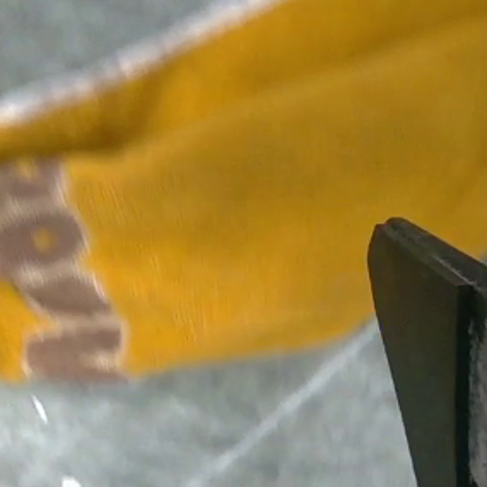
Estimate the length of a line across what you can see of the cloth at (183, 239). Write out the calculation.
Physical size ≈ 10.9 cm
Edges: (117, 62), (228, 360)
Size in pixels = √((228 - 117)² + (360 - 62)²) = 318 px
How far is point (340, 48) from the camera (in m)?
0.249
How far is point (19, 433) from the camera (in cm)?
26.3
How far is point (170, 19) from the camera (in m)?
0.264
